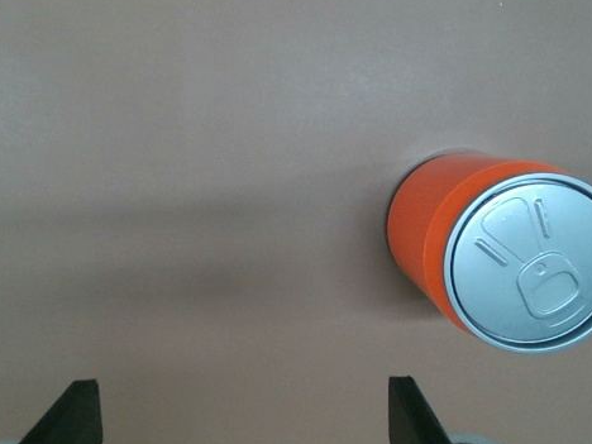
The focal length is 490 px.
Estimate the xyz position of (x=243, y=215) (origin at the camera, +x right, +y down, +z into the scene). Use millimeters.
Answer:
(-69, -9, 638)

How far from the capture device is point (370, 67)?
1.991 ft

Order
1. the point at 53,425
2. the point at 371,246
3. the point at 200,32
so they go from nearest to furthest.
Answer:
the point at 53,425 → the point at 200,32 → the point at 371,246

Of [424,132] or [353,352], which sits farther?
[353,352]

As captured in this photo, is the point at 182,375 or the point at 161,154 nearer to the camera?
the point at 161,154

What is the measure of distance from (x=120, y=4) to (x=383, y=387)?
0.610 m

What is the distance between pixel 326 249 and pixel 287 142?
150 mm

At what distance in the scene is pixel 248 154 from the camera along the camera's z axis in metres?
0.624

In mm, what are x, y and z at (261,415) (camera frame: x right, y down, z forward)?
(-49, 271, 691)

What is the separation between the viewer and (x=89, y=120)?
61.1 centimetres

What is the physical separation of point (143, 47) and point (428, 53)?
0.354 metres

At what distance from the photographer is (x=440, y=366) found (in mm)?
682

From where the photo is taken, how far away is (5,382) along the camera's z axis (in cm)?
67.4

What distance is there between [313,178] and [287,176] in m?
0.033

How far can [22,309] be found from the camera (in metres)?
0.656

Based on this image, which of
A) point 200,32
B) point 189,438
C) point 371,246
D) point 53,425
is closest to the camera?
point 53,425

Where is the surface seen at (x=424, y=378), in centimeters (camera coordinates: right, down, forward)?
(17.6, 21.5, 68.5)

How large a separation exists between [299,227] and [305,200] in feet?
0.118

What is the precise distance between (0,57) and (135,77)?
0.174 meters

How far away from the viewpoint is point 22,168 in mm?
620

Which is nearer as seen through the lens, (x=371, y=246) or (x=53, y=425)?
(x=53, y=425)

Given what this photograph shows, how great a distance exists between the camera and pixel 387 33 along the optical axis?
1.967ft

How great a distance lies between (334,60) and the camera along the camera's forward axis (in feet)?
1.981
